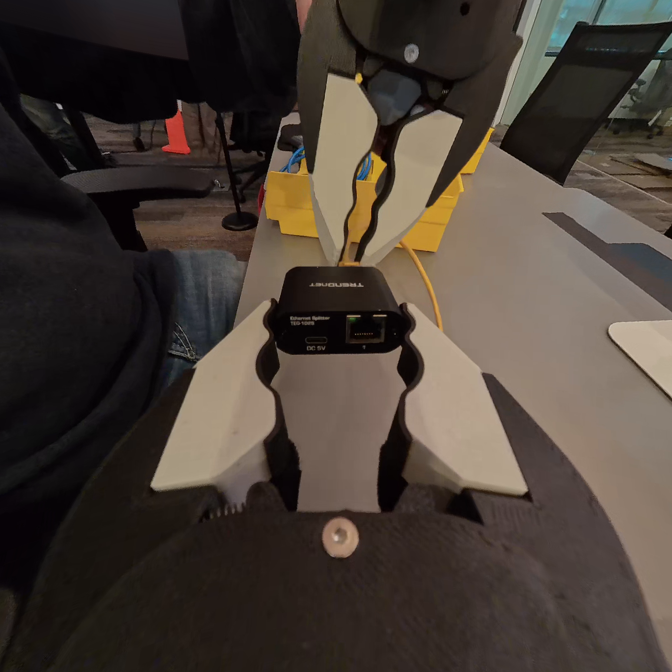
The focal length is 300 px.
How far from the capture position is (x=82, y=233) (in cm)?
26.4

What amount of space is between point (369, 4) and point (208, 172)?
3.14 m

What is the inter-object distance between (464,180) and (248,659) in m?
0.90

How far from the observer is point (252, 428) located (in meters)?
0.07

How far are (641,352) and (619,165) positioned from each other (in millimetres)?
4265

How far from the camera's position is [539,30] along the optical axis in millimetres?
3646

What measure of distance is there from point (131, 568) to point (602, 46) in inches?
65.76

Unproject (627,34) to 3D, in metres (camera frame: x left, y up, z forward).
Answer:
(-0.909, 0.939, 0.909)

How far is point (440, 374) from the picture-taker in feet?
0.29

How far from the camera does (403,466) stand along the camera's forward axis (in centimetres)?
7.4

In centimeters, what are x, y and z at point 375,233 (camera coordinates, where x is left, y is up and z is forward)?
(-2.2, 5.7, 16.4)

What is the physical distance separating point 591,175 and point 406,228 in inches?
156.49

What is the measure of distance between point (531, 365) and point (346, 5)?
1.116 ft

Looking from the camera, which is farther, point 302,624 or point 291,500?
point 291,500

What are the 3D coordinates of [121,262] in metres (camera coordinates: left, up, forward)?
(0.207, 0.071, 0.288)

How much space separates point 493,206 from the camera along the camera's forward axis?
63.6 cm

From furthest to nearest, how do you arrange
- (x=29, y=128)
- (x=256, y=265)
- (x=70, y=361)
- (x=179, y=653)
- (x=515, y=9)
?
(x=256, y=265), (x=29, y=128), (x=70, y=361), (x=515, y=9), (x=179, y=653)

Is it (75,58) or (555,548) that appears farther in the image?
(75,58)

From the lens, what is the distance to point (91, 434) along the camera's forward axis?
225mm

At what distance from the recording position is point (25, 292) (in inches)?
7.69

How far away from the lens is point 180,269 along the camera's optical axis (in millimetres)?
414

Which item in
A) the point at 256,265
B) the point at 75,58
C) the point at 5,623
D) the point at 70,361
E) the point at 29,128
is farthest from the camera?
the point at 256,265
